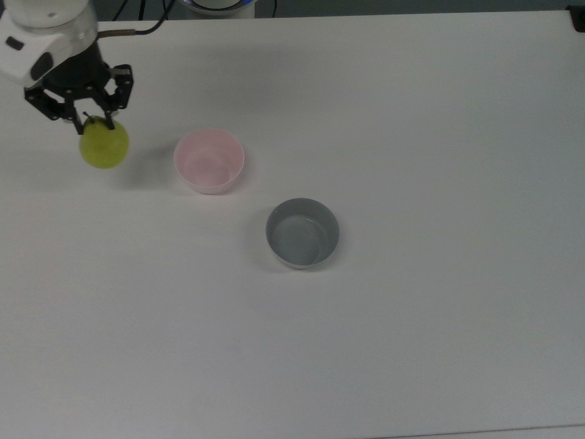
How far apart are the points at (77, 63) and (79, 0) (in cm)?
7.9
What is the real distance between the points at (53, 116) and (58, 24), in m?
0.188
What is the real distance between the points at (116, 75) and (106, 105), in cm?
5.1
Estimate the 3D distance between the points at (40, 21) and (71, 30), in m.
0.033
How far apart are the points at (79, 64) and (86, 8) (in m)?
0.071
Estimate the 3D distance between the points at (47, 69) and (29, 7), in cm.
6.6
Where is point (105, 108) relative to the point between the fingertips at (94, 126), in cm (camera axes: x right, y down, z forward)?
2.8, -1.6, -4.5
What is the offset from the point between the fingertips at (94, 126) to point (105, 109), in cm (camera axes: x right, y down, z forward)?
2.9, -1.5, -4.5
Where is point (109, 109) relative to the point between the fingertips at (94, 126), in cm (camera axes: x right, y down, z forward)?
3.4, -1.6, -4.3
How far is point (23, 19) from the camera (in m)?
0.552
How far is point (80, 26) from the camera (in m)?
0.580
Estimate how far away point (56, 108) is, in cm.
72.7
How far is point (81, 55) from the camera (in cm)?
62.0
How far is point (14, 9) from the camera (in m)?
0.548
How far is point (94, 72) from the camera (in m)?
0.654
